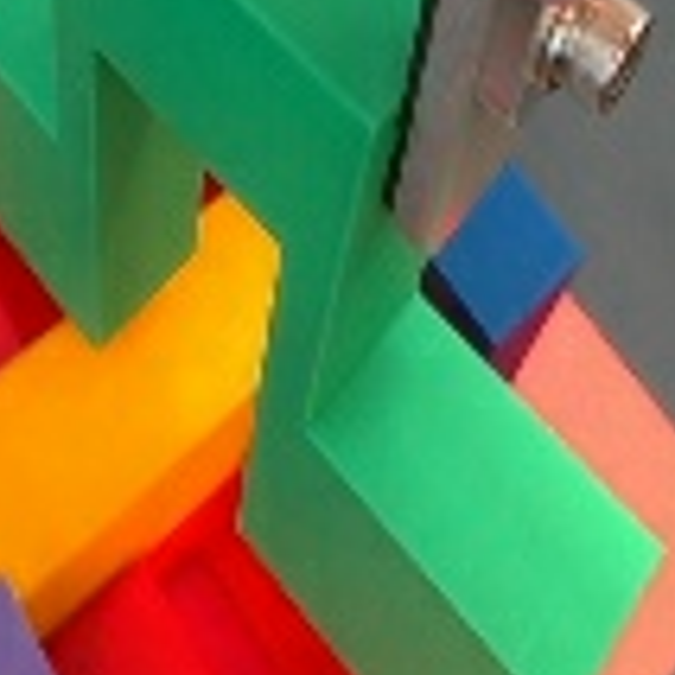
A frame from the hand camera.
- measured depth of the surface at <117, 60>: 15.6 centimetres.
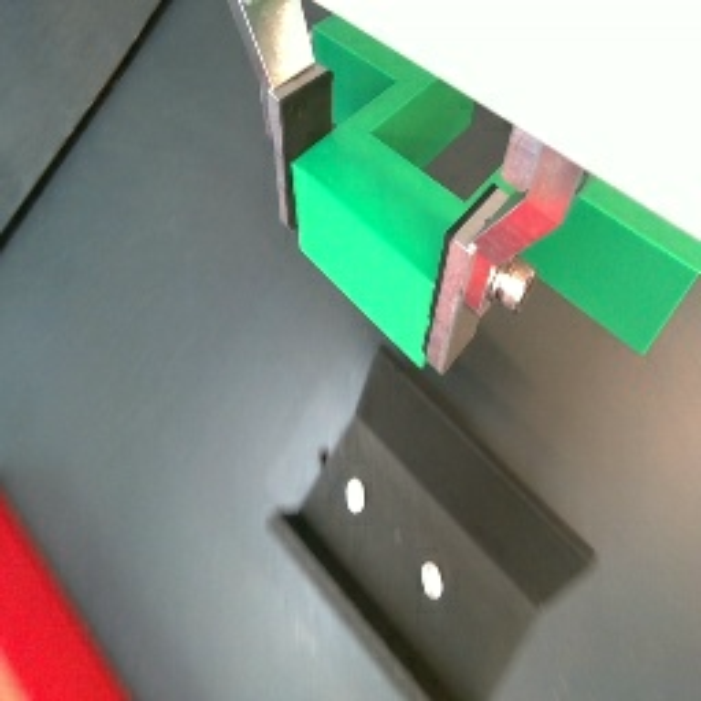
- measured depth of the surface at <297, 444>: 25.5 centimetres.
